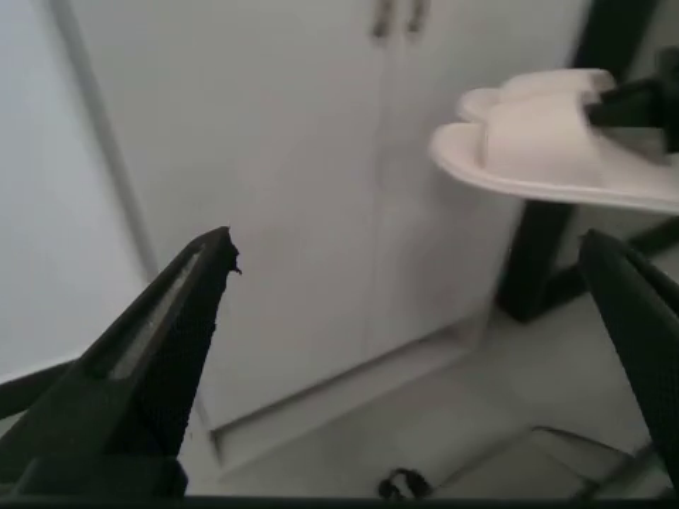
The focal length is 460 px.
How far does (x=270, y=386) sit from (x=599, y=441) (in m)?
0.52

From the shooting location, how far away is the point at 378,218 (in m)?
0.43

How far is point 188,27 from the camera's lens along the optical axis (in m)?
0.26

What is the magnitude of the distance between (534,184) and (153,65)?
0.21m

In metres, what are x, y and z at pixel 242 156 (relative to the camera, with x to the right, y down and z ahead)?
(-0.066, -0.067, 0.321)

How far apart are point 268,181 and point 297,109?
2.22 inches

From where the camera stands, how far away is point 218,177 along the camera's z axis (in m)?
0.32

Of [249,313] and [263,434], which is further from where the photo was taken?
[263,434]

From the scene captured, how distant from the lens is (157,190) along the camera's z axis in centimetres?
30.3

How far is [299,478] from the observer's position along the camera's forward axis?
1.974 feet

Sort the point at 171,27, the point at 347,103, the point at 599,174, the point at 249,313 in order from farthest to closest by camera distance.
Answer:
the point at 249,313 > the point at 347,103 > the point at 171,27 > the point at 599,174

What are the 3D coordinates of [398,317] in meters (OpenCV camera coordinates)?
(0.072, 0.077, 0.563)

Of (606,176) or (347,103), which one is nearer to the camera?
(606,176)

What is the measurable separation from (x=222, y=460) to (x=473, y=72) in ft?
1.77

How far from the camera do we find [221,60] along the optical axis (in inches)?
10.96

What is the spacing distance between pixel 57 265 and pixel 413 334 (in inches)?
17.12

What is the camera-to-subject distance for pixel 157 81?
0.876 feet

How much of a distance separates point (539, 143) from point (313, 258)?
240 mm

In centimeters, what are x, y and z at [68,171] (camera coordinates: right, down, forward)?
(-27.4, -8.4, 48.4)

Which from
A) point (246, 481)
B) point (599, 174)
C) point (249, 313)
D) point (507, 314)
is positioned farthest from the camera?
point (507, 314)

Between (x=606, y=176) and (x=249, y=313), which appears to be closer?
(x=606, y=176)

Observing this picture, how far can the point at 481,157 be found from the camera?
24.0cm

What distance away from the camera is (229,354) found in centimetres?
43.7
